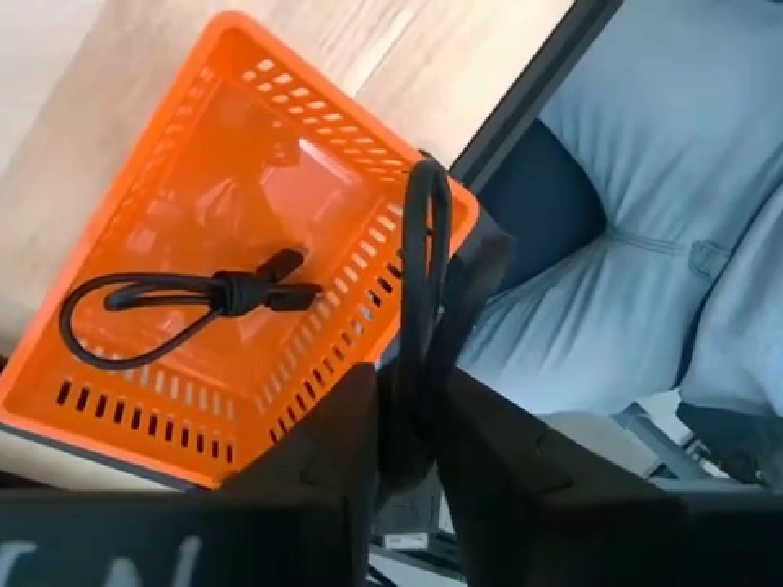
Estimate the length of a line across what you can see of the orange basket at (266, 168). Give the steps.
Actual span ~ 15.9 cm
Opposite edges: (132, 463), (349, 99)
Span in the image = sqrt((349 - 132)**2 + (463 - 99)**2) = 424 px
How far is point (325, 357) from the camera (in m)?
0.24
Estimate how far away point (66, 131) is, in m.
0.20
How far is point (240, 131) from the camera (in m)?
0.22
